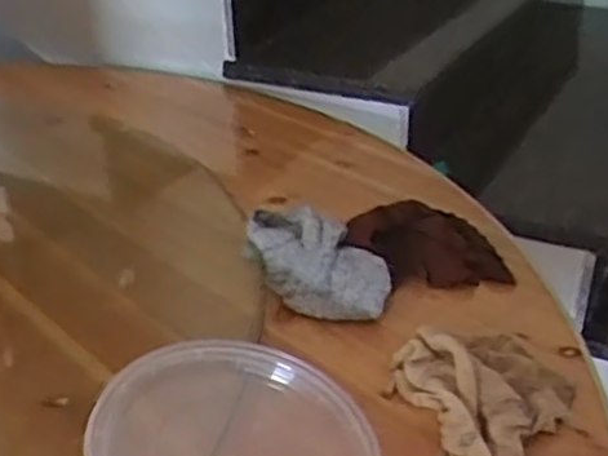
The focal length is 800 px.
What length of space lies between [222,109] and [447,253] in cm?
48.7

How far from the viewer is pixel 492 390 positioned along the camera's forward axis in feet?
1.75

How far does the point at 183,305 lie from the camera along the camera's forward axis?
0.66m

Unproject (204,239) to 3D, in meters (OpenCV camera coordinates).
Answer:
(-0.093, 0.011, 0.758)

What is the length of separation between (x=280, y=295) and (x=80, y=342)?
164 millimetres

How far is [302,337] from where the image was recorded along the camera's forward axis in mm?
632

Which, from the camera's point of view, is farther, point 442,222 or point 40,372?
point 442,222

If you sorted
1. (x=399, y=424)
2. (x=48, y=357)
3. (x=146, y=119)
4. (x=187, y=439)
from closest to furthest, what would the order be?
(x=187, y=439), (x=399, y=424), (x=48, y=357), (x=146, y=119)

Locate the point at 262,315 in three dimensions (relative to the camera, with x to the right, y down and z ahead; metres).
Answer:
(-0.034, 0.072, 0.656)

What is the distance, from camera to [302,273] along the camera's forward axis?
0.66m

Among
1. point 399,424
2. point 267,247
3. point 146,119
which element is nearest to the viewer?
point 399,424

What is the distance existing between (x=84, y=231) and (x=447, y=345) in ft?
1.24

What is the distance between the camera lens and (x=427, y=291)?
690 mm

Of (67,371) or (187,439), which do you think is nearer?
(187,439)

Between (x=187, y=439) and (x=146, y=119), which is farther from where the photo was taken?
(x=146, y=119)

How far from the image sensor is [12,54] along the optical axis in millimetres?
1431

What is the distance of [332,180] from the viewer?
0.89 meters

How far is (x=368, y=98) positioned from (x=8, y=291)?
570mm

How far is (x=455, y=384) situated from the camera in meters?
0.53

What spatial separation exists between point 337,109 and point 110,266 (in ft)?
1.69

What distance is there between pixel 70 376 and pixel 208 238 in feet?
0.71

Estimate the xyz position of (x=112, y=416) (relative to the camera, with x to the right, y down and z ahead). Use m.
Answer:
(-0.113, 0.112, 0.475)

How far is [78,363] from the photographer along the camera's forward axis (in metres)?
0.60
